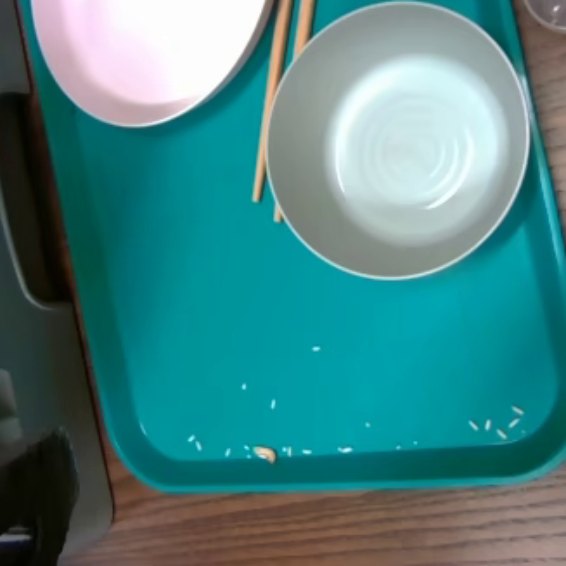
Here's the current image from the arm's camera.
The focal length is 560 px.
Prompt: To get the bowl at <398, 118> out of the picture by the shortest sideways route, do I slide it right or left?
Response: right

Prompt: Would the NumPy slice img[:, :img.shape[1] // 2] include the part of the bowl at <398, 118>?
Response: no

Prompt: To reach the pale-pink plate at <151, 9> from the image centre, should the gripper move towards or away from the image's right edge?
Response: away from

